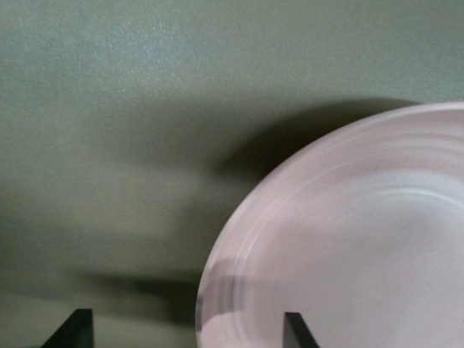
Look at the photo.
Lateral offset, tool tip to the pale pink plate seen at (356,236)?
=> Roughly 83 mm to the right for the pale pink plate seen at (356,236).
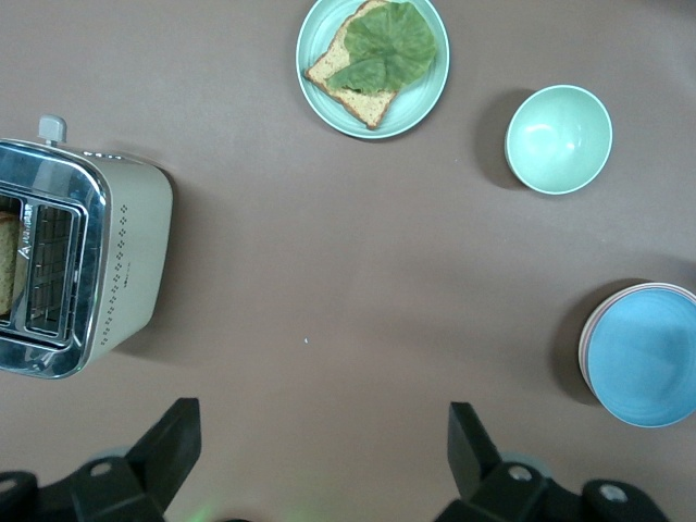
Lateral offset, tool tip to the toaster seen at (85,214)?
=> Roughly 262 mm to the left for the toaster seen at (85,214).
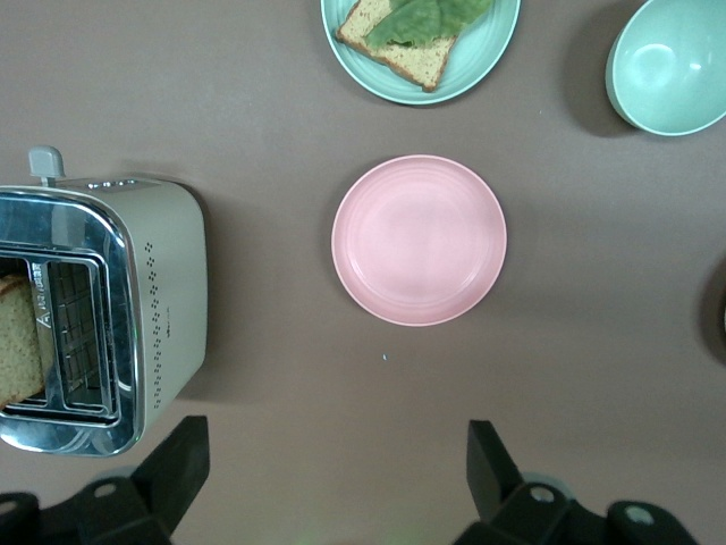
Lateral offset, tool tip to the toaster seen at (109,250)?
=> Roughly 199 mm to the left for the toaster seen at (109,250).
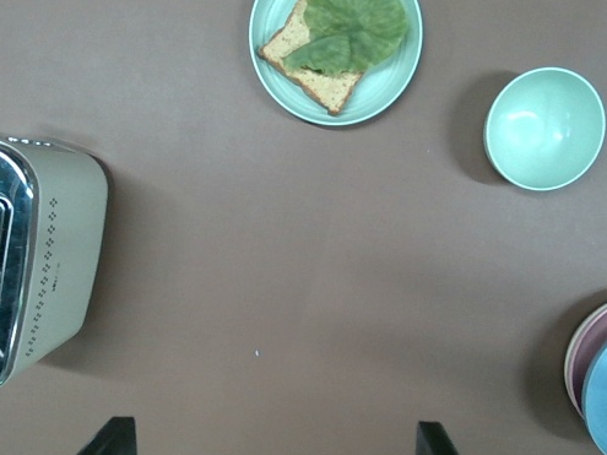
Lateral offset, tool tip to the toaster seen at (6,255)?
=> Roughly 266 mm to the left for the toaster seen at (6,255).
